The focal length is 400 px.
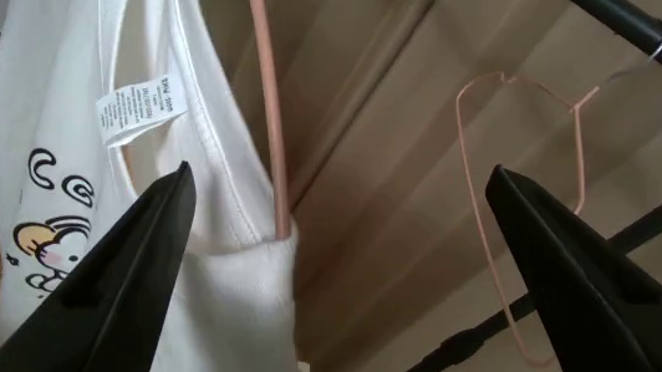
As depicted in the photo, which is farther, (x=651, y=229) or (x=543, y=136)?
(x=543, y=136)

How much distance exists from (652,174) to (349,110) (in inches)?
21.31

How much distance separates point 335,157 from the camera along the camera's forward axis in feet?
3.147

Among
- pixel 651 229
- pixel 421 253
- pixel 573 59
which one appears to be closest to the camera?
pixel 651 229

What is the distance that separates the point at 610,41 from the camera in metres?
0.604

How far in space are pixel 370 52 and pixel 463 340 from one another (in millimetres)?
571

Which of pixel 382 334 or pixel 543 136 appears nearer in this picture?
pixel 543 136

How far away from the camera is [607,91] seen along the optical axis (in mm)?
629

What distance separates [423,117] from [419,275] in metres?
0.346

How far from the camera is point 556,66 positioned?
0.662 m

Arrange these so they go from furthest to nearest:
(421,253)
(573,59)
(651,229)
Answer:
(421,253)
(573,59)
(651,229)

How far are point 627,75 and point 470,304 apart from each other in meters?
0.488

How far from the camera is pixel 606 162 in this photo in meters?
0.639

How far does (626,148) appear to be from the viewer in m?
0.622

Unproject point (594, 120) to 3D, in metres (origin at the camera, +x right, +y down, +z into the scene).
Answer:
(0.408, -0.102, 0.645)

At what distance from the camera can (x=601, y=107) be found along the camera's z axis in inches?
25.11

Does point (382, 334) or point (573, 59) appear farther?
point (382, 334)

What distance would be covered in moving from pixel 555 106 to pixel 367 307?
0.623 meters

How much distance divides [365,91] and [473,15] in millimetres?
242

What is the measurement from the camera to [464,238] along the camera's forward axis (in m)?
0.811

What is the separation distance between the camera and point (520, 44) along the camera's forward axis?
2.243 feet

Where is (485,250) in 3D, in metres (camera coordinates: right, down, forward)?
(0.296, 0.125, 0.785)

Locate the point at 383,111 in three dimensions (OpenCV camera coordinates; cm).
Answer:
(10.7, -15.5, 85.1)
